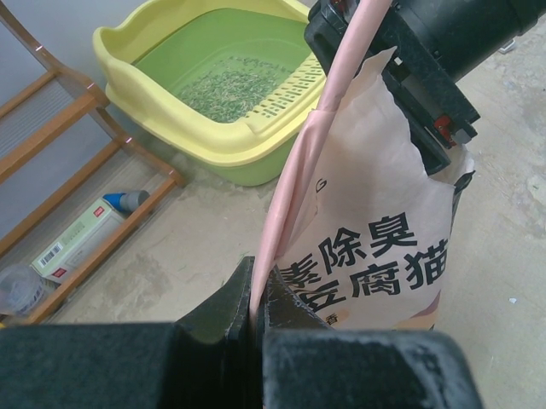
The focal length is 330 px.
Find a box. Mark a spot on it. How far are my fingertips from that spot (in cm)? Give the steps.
Where the fingertips would meet: pixel (258, 263), depth ≈ 14.8 cm
Box: pixel (63, 256), depth ≈ 40.2 cm
Forward = object depth - fingertip depth = 40.2 - 14.8 = 25.4 cm
Right of the fingertips ≈ -25.3 cm
Down from the fingertips ≈ 3.5 cm
Total distance = √(forward² + right² + down²) = √(25.4² + (-25.3)² + 3.5²) = 36.0 cm
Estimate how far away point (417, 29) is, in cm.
14.7
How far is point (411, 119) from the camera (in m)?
0.163
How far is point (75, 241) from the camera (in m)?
0.408
